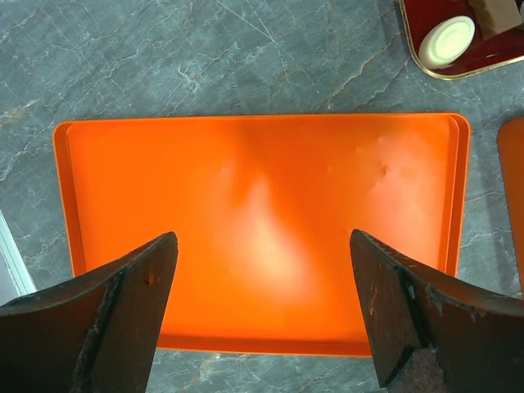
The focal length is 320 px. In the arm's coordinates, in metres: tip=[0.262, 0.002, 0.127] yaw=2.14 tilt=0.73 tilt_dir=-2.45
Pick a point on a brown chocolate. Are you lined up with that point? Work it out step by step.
Brown chocolate: at (497, 16)
Going straight down, the gripper lands at: (280, 197)
Offset right in the image ≈ 0.143 m
Offset up in the image ≈ 0.126 m
Image right, in the arm's axes = (cos(yaw), sin(yaw)) = (cos(2.14), sin(2.14)) = (-0.539, 0.842)
Image up, in the arm's axes = (-sin(yaw), cos(yaw)) = (-0.842, -0.539)
Move = offset right · image right + offset up · image up = 0.143 · (-0.539, 0.842) + 0.126 · (-0.842, -0.539) = (-0.183, 0.052) m
Target = tip + move = (0.262, 0.002) + (-0.183, 0.052) = (0.079, 0.054) m
Distance to move = √((-0.183)² + 0.052²) = 0.190 m
Lined up (within 0.02 m)? 0.190 ≥ 0.02, so no
